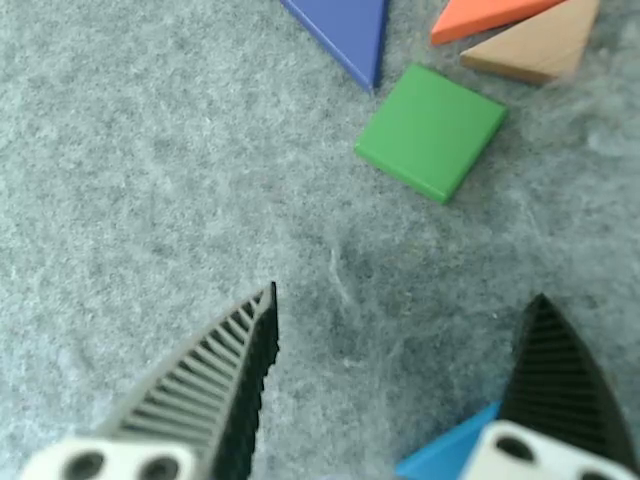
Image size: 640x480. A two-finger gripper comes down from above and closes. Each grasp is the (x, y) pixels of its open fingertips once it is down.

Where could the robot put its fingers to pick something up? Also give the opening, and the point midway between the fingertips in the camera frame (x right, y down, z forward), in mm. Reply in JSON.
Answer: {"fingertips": [[332, 127], [495, 213]], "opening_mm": 62, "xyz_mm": [30, -24, 150]}

